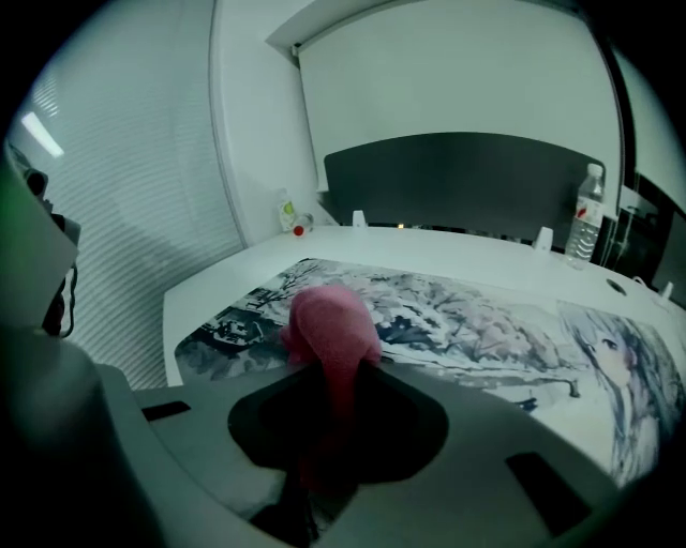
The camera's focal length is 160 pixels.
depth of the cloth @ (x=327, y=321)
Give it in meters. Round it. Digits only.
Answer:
0.11
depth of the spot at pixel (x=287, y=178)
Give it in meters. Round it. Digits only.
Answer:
0.65
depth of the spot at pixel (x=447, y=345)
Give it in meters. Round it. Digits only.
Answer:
0.13
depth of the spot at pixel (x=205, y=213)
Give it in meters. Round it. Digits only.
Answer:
0.44
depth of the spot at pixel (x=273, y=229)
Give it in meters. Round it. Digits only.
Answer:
0.66
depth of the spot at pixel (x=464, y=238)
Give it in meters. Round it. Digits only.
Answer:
0.35
